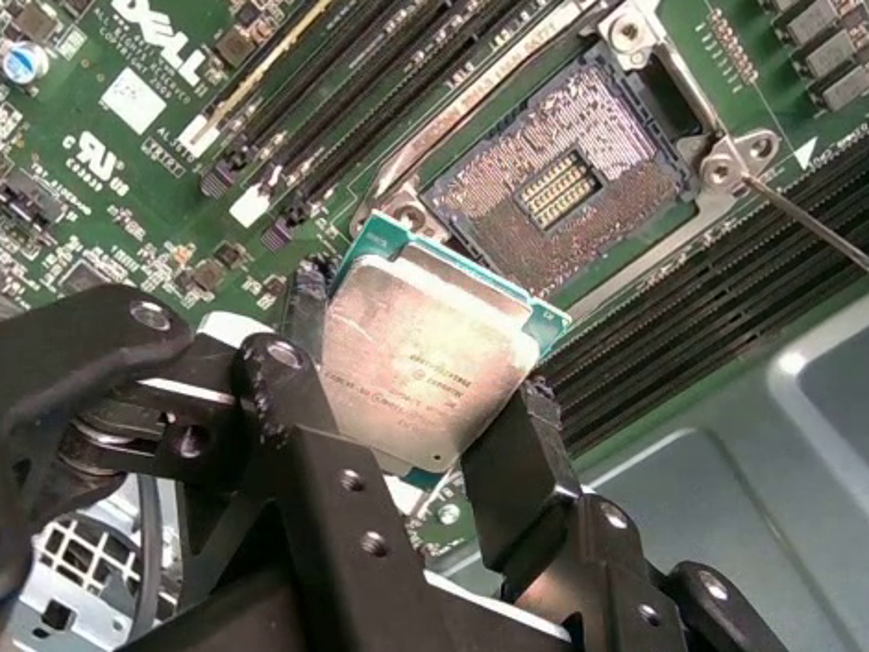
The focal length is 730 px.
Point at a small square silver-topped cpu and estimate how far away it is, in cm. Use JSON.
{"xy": [429, 353], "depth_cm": 14.2}
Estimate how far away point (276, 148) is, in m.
0.193
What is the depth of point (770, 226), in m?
0.208
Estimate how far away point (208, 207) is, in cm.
20.7
